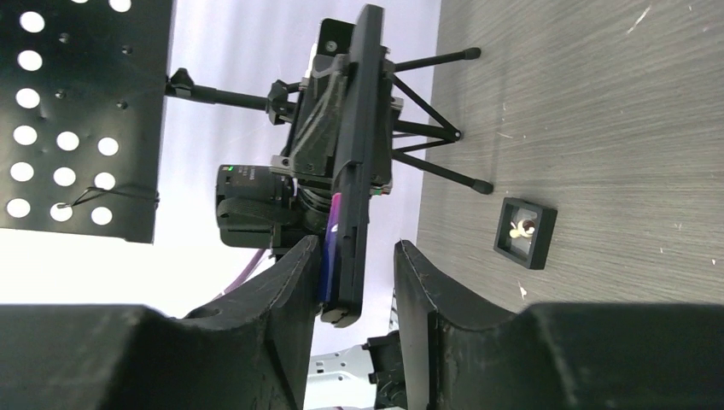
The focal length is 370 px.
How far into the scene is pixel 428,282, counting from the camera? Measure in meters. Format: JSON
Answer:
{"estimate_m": 0.096}
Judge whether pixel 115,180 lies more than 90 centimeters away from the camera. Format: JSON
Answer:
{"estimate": false}
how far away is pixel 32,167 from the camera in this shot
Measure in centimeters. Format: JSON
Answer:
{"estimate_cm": 43.1}
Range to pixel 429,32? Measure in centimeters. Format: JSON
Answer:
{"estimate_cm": 78.3}
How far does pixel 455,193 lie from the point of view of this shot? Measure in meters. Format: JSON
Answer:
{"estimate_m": 0.609}
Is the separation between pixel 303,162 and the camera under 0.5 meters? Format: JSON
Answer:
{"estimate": true}
